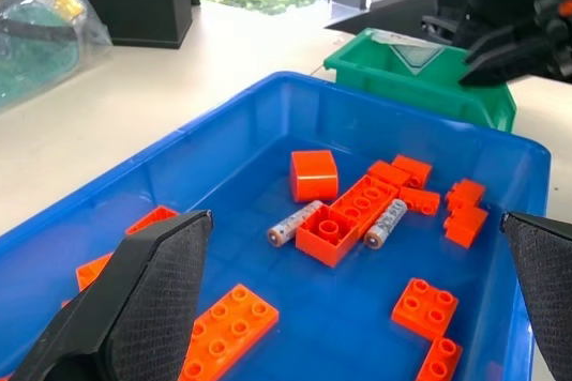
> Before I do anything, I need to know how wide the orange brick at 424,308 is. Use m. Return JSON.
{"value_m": 0.028}
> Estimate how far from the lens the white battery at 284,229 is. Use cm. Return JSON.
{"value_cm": 26.8}
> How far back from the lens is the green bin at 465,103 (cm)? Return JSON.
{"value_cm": 32.7}
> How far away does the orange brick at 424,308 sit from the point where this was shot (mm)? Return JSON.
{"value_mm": 234}
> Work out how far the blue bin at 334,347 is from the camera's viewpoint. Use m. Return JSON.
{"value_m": 0.219}
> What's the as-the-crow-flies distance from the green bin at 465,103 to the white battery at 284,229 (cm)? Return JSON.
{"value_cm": 17.4}
